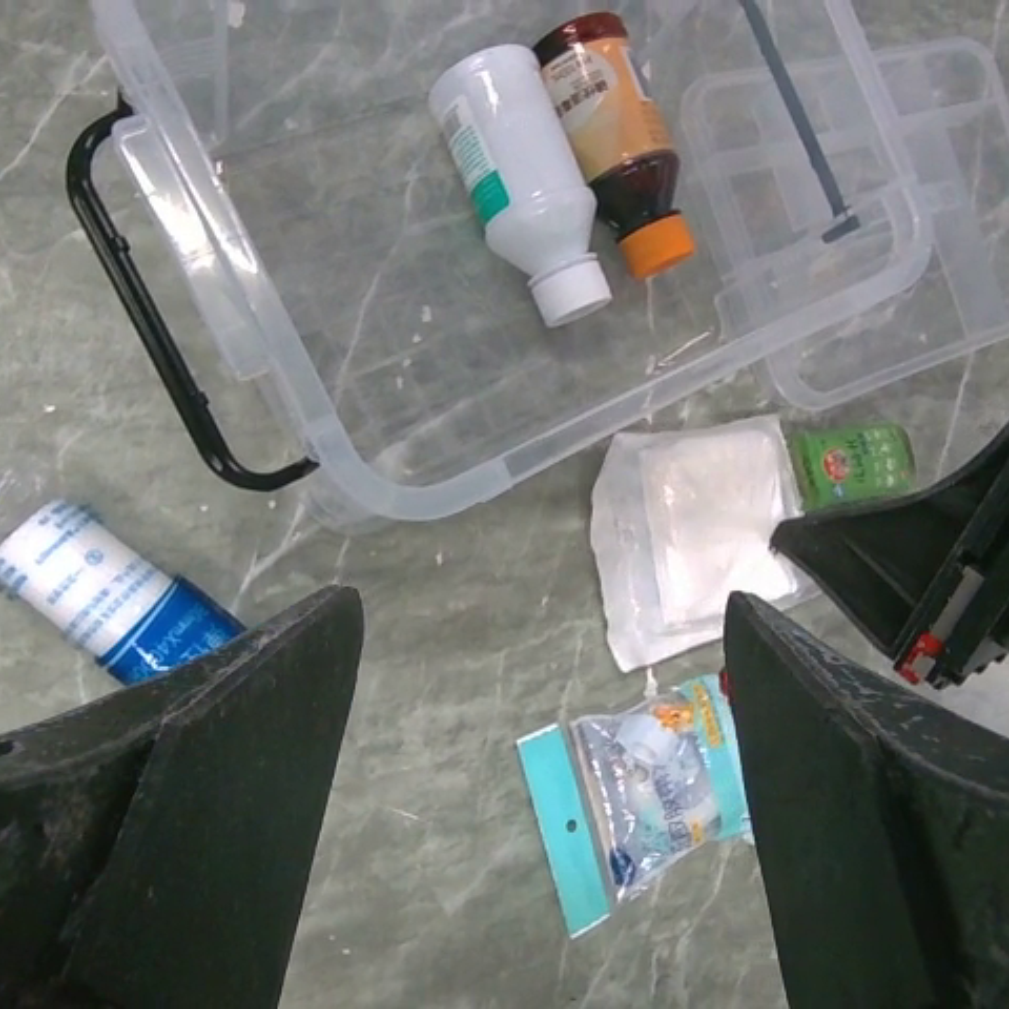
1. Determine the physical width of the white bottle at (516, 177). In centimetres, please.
4.2 centimetres
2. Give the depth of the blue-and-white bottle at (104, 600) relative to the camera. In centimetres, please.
25.1 centimetres
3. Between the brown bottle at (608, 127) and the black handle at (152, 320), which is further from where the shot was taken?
The brown bottle
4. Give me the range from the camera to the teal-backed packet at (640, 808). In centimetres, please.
33.3 centimetres
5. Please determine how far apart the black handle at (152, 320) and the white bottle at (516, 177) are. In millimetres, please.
142 millimetres
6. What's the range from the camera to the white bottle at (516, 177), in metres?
0.305 metres
